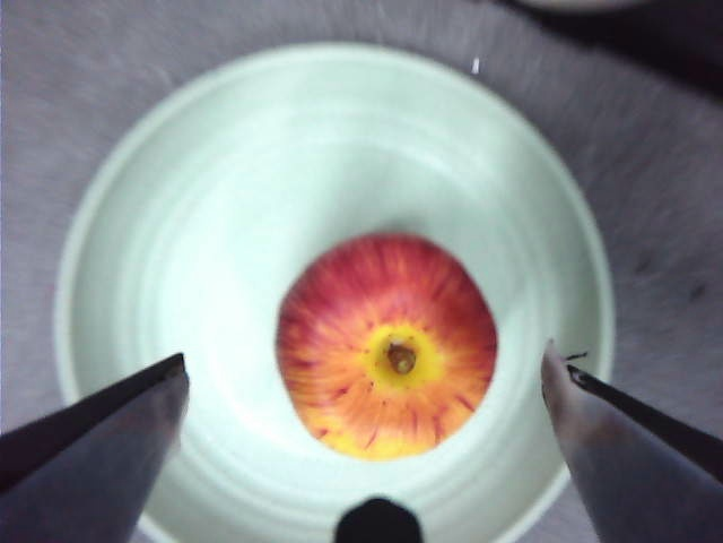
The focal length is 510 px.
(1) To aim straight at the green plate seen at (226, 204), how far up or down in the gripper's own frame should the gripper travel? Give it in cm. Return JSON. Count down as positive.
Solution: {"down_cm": -2.2}
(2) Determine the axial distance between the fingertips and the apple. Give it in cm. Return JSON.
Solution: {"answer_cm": 1.2}
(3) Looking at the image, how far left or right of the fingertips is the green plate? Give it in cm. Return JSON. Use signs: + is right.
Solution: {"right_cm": -5.9}
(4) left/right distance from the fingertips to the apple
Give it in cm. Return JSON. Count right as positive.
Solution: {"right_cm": 0.5}
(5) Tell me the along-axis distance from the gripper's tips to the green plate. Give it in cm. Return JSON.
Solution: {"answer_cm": 9.0}
